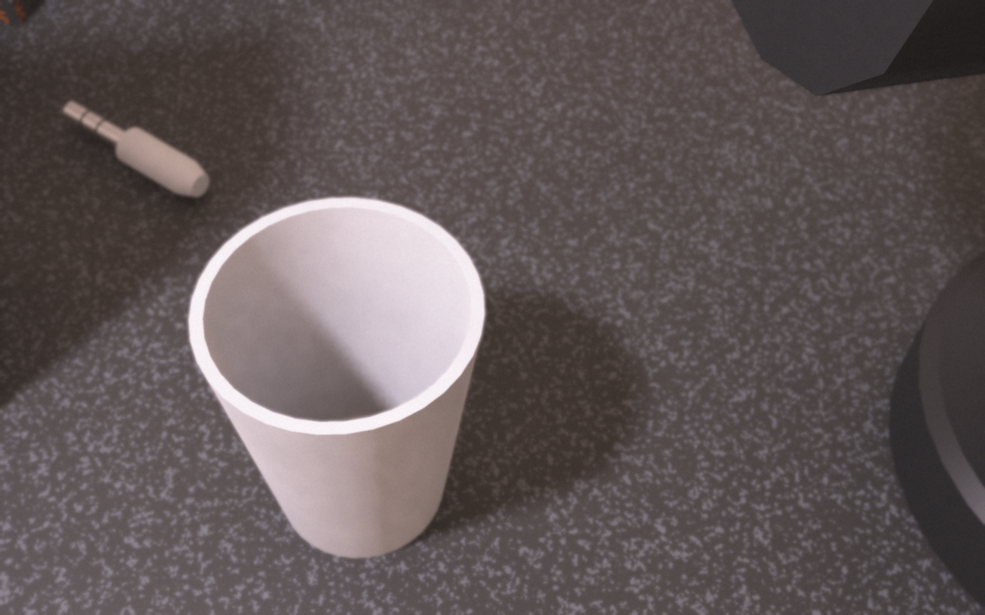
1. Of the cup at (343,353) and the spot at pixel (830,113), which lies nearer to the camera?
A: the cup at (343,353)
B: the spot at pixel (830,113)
A: the cup at (343,353)
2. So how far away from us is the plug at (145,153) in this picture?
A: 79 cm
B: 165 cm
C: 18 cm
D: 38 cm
D: 38 cm
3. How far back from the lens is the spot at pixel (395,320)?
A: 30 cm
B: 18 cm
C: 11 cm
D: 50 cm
A: 30 cm
